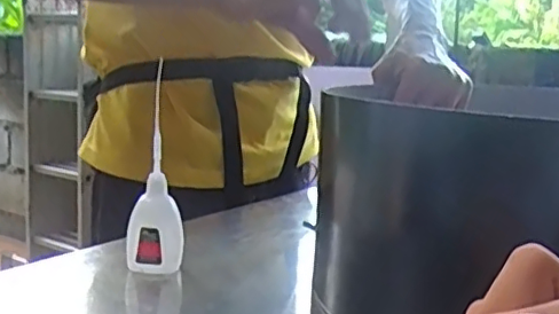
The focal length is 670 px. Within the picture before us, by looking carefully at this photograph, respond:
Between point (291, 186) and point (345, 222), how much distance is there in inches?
14.25

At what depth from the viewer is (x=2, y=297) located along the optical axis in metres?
0.54

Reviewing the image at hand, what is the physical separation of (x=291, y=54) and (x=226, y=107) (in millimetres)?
107

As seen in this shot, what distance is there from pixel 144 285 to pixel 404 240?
0.675 feet

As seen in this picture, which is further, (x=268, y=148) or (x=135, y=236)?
(x=268, y=148)

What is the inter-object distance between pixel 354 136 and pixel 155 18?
1.218ft

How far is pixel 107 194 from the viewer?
79.3cm

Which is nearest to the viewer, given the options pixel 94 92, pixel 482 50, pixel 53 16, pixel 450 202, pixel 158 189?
pixel 450 202

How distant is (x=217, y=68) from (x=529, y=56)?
132.1 cm

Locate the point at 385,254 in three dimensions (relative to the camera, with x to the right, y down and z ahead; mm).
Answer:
(76, 71, 486)

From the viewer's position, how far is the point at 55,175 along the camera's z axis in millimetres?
2392

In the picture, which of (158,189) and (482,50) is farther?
(482,50)

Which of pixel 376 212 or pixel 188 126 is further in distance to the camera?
pixel 188 126

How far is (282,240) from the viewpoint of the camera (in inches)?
26.34

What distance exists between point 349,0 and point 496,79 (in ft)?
4.72

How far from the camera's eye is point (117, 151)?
781mm

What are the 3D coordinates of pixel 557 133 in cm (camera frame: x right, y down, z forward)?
(16.0, -1.3, 39.0)

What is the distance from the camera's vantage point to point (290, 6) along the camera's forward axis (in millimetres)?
578

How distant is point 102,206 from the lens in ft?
2.62

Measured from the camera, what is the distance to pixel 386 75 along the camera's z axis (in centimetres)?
68.2

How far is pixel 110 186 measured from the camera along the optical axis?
793 mm

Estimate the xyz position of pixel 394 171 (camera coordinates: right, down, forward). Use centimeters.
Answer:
(8.0, 1.0, 47.1)

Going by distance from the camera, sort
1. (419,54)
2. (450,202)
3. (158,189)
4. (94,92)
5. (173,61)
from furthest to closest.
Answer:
(94,92), (173,61), (419,54), (158,189), (450,202)
